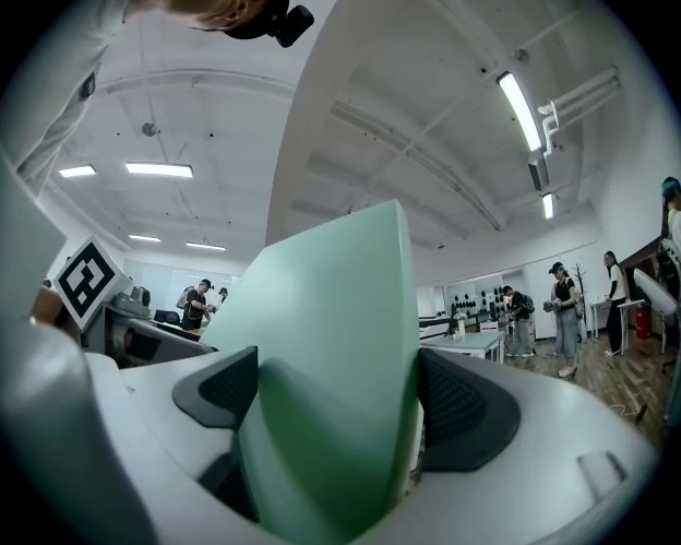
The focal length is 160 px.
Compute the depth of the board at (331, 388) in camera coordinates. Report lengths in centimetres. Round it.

7 cm.

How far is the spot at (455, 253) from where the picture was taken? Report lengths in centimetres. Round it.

510 cm.

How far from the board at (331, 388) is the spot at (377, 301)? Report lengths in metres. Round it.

0.05 m.

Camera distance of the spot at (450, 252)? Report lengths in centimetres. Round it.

527 cm.

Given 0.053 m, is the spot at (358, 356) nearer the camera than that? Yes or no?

No.

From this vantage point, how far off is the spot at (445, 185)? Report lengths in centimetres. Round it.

251 cm.

